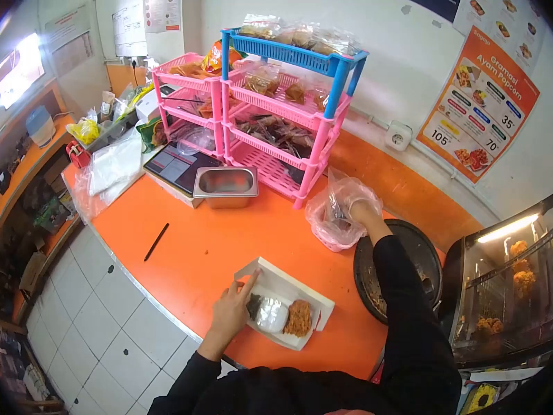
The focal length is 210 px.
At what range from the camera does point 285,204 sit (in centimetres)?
67.0

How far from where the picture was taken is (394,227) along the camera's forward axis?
61.1 cm

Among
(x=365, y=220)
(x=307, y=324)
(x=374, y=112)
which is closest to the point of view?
(x=307, y=324)

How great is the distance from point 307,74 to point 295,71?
0.121ft

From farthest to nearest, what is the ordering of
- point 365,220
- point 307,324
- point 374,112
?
point 374,112 → point 365,220 → point 307,324

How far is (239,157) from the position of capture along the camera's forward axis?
0.76m

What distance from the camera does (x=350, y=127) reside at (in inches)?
27.56

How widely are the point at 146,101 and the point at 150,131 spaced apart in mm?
187

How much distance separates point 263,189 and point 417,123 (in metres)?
0.56

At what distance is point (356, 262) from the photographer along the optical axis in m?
0.54

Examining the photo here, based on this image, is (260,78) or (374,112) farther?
(374,112)

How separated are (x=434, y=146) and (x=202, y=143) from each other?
80.3 centimetres

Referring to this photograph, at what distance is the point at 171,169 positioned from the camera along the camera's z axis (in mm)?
635

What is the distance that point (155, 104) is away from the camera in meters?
0.66

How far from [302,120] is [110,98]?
0.98 meters

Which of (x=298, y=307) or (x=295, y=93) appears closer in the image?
(x=298, y=307)

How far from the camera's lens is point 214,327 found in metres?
0.37

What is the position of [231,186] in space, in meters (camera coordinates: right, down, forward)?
(-0.152, -0.069, 0.698)

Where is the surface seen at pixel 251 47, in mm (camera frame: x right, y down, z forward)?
(-54, -345, 361)

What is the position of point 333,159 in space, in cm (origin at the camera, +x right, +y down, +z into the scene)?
(24.8, -20.6, 88.0)

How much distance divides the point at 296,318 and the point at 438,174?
662 millimetres

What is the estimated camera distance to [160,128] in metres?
0.70

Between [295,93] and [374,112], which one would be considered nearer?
[295,93]
